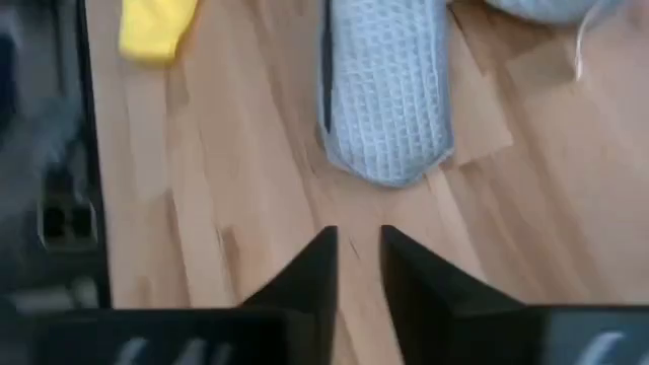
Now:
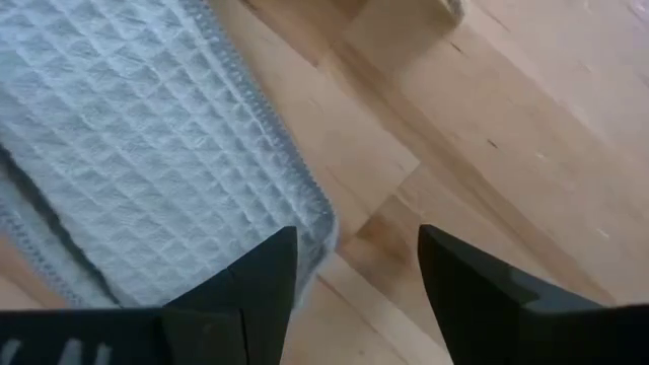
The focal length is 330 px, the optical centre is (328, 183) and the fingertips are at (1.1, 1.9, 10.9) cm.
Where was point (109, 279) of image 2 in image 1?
[333, 124]
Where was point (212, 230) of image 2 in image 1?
[387, 128]
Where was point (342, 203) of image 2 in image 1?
[460, 147]
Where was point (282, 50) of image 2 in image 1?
[467, 57]
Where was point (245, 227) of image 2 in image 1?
[403, 135]
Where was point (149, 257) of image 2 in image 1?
[355, 126]
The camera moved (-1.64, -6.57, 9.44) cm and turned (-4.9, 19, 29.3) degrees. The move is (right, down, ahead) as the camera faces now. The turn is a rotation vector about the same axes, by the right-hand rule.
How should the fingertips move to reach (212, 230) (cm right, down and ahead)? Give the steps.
In image 1: (387, 128)
Lens distortion: small
Without the rotation = (387, 128) rotated by (4.9, -19, -29.3) degrees = (238, 104)
Parallax in y = 104 - 230 = -126 px
Pixels from centre = 104 - 183 = -79 px
Depth = (focal length * move down - pixels from centre * move ahead) / parallax = (330 * (-6.57) - (-79) * 9.44) / (-126) = (-2168.1 - (-745.76)) / (-126) = -1422.34 / (-126) = 11.3 cm
Right of the camera = (x - centre x) * depth / focal length = (212 - 328) * 11.3 / 330 = -4.0 cm
Down from the camera = (y - centre y) * depth / focal length = (230 - 183) * 11.3 / 330 = 1.6 cm
From the fingertips = (right, down, depth) - fingertips = (-4.0, 1.6, 11.3) - (1.1, 1.9, 10.9) = (-5.1, -0.3, 0.4) cm
Would closing now pinch that exact spot? no
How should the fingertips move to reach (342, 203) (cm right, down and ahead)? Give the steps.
In image 1: (460, 147)
Lens distortion: small
Without the rotation = (460, 147) rotated by (4.9, -19, -29.3) degrees = (311, 91)
Parallax in y = 91 - 203 = -112 px
Pixels from centre = 91 - 183 = -92 px
Depth = (focal length * move down - pixels from centre * move ahead) / parallax = (330 * (-6.57) - (-92) * 9.44) / (-112) = (-2168.1 - (-868.48)) / (-112) = -1299.62 / (-112) = 11.6 cm
Right of the camera = (x - centre x) * depth / focal length = (342 - 328) * 11.6 / 330 = 0.5 cm
Down from the camera = (y - centre y) * depth / focal length = (203 - 183) * 11.6 / 330 = 0.7 cm
From the fingertips = (right, down, depth) - fingertips = (0.5, 0.7, 11.6) - (1.1, 1.9, 10.9) = (-0.6, -1.2, 0.7) cm
Would closing now pinch that exact spot? maybe
